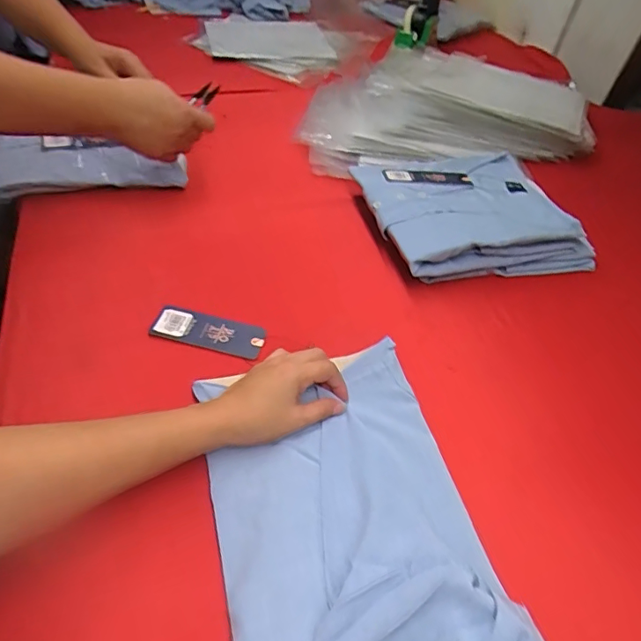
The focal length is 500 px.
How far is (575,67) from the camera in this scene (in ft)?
3.860

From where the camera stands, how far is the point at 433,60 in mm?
1019

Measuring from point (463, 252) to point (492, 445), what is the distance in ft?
0.742

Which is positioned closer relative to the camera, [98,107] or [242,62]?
[98,107]

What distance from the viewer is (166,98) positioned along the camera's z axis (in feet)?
2.124

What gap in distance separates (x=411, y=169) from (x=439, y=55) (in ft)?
1.519

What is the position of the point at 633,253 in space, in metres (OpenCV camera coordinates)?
(0.436, -0.094, 0.702)

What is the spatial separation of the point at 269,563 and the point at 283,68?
954 millimetres

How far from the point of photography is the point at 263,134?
1036 millimetres

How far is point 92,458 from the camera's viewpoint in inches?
14.24

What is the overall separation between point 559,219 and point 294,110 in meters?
0.604

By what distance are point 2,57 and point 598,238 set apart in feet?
2.534

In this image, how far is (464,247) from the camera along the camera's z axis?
1.969 feet

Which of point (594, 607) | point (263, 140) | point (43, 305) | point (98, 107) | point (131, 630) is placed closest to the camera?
point (131, 630)

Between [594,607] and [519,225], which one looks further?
[519,225]

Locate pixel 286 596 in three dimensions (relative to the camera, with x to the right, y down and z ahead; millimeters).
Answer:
(-24, 197, 359)

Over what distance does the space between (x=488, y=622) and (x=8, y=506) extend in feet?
1.056

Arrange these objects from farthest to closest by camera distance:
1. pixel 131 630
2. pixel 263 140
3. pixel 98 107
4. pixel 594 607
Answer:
pixel 263 140
pixel 98 107
pixel 594 607
pixel 131 630

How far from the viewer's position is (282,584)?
0.366m

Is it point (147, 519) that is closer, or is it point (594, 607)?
point (147, 519)

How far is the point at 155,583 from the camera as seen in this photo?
0.385 meters

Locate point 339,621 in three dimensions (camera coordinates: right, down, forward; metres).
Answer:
(0.013, 0.203, 0.341)

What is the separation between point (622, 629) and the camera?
0.436 metres
